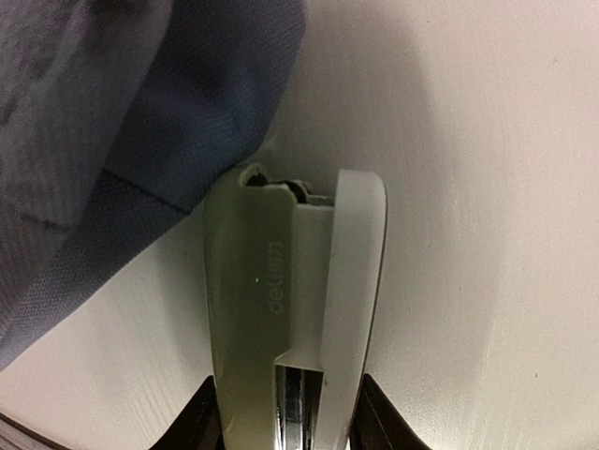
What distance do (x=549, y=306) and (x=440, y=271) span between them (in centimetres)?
4.5

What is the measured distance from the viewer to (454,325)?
88mm

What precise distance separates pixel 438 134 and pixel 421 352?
6.6 cm

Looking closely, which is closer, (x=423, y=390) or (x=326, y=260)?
(x=326, y=260)

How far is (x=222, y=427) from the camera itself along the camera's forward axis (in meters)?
0.07

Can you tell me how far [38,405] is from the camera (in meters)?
0.14

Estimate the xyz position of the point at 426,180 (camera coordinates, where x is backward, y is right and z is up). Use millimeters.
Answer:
(-82, 36, 12)

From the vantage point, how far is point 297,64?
0.08 m

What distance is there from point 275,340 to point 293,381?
1.1 cm

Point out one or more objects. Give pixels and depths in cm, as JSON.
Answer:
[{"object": "pale grey-green stapler", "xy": [290, 291], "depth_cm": 6.0}]

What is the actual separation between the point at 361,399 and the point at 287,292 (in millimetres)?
44

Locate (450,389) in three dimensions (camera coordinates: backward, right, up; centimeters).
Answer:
(-9.2, 5.4, -5.6)

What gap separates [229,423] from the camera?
68 mm

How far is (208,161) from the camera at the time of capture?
0.212 ft

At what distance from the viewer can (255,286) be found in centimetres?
6.1

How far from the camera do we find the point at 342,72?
0.266 feet

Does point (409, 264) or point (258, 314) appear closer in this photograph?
point (258, 314)
